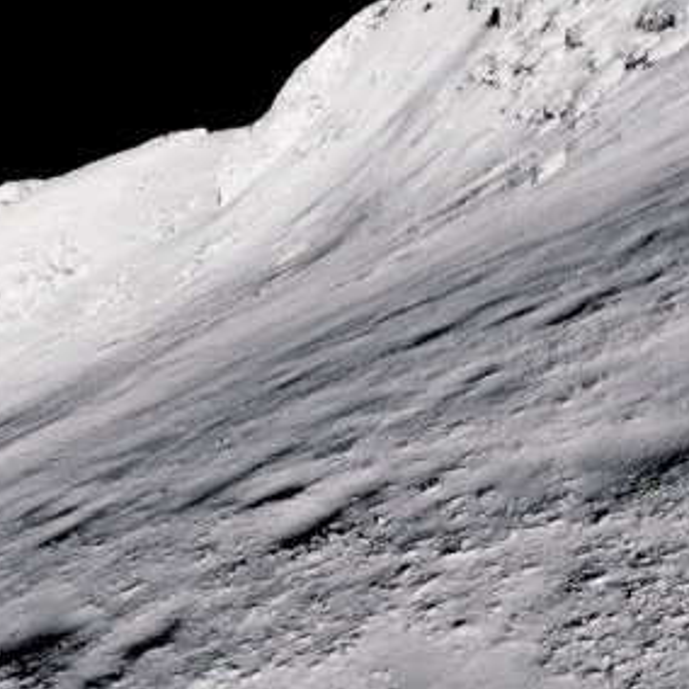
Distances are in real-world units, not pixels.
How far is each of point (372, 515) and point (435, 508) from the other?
47 cm

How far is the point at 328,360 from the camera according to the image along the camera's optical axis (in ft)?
37.3

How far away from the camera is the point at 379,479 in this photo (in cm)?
582

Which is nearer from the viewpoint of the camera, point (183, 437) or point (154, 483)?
point (154, 483)

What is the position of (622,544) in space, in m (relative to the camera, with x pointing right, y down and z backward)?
(1.28, 0.96, -3.75)

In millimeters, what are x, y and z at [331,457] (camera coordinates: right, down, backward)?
(-133, 1009, -6793)

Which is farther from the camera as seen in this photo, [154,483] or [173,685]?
[154,483]

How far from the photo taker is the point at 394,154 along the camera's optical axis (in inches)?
1469

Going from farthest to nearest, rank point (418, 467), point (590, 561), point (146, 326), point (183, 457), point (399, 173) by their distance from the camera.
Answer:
1. point (146, 326)
2. point (399, 173)
3. point (183, 457)
4. point (418, 467)
5. point (590, 561)

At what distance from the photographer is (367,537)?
4.88 metres

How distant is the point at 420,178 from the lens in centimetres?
3188

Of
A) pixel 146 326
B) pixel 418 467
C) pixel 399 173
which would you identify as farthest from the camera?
pixel 146 326

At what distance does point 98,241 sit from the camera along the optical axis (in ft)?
193

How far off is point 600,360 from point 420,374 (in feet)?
7.07

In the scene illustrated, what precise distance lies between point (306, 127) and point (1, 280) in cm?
2593

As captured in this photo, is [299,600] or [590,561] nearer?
[590,561]

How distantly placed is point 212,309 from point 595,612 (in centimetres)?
3051

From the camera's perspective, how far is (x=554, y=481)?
471 cm

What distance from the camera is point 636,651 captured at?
296 cm

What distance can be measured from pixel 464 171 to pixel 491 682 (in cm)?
2690

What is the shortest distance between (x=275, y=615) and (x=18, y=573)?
4257 millimetres

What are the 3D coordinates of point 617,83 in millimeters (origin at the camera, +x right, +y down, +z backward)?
(7395, -7001, -24708)

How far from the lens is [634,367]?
20.1 feet
